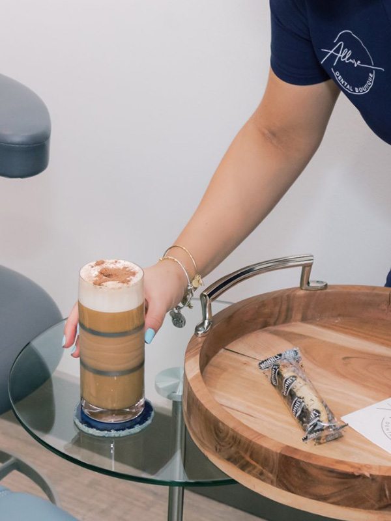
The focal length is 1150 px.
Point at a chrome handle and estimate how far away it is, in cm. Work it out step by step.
Position in the image: (248, 275)
Opposite edges: (201, 305), (312, 259)
Size in pixels = sqrt((312 - 201)**2 + (305 - 259)**2) = 120 px
Real size ~ 12.0 cm
Depth = focal length * real size / size in pixels = 1150 * 12.0 / 120 = 115.0 cm
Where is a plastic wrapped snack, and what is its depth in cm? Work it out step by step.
Position in the image: (302, 396)
Opposite edges: (274, 355), (330, 439)
Size in pixels = sqrt((330 - 274)**2 + (439 - 355)**2) = 101 px
Real size ~ 9.1 cm
Depth = focal length * real size / size in pixels = 1150 * 9.1 / 101 = 103.6 cm
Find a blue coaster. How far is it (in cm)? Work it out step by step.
Position in the image: (111, 426)
Opposite edges: (75, 424), (151, 421)
Size in pixels = sqrt((151 - 75)**2 + (424 - 421)**2) = 76 px
Real size ~ 7.1 cm
Depth = focal length * real size / size in pixels = 1150 * 7.1 / 76 = 107.4 cm
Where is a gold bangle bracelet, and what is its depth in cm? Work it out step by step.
Position in the image: (197, 275)
Opposite edges: (173, 244), (202, 284)
Size in pixels = sqrt((202 - 173)**2 + (284 - 244)**2) = 49 px
Real size ~ 5.3 cm
Depth = focal length * real size / size in pixels = 1150 * 5.3 / 49 = 124.4 cm
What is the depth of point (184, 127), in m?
1.676
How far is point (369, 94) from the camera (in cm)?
119.3
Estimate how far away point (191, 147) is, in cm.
167.9
